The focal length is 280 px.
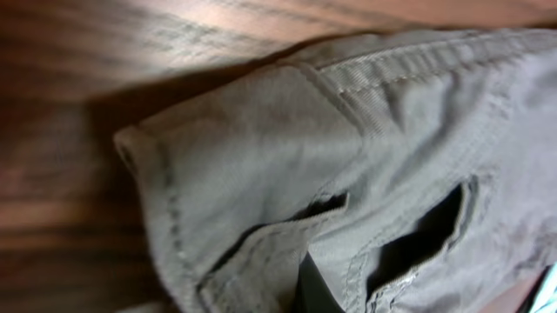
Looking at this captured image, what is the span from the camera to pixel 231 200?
83 millimetres

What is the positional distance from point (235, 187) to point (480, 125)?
155mm

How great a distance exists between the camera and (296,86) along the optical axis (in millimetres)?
89

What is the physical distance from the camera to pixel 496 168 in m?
0.199

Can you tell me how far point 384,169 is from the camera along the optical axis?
12.2 cm

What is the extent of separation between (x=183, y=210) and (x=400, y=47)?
9.9 centimetres

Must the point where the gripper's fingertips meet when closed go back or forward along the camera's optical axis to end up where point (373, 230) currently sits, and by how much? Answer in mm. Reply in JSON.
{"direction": "forward", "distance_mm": 40}

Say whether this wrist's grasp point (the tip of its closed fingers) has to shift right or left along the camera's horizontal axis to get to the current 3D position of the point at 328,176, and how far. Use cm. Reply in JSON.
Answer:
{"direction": "right", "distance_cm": 1.9}

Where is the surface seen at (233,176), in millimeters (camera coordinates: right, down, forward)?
(-13, 5, 79)

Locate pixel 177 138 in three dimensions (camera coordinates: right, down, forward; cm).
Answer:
(-2.6, -0.5, 7.2)

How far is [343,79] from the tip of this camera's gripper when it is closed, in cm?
6.5

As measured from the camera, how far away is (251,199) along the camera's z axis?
0.087m

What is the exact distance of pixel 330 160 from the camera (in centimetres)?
9.9

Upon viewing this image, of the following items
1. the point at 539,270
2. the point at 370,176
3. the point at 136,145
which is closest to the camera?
the point at 136,145

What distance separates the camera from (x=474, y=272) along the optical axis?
23.2cm

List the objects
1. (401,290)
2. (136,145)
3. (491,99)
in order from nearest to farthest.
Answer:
1. (136,145)
2. (491,99)
3. (401,290)

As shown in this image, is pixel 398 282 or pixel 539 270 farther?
pixel 539 270

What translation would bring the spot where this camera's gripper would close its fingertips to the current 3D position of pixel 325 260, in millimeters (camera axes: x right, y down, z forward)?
(21, 11, 27)

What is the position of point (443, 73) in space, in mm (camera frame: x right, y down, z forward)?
(76, -39, 130)

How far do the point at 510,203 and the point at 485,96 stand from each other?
13.3cm

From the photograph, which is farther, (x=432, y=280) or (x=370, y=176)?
(x=432, y=280)

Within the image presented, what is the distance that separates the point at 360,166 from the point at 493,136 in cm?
12.3

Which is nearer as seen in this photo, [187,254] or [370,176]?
[187,254]

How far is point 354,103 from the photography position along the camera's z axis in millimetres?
103

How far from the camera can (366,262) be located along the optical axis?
0.145 metres

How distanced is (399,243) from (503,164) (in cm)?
10.9

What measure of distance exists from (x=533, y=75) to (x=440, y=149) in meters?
0.097
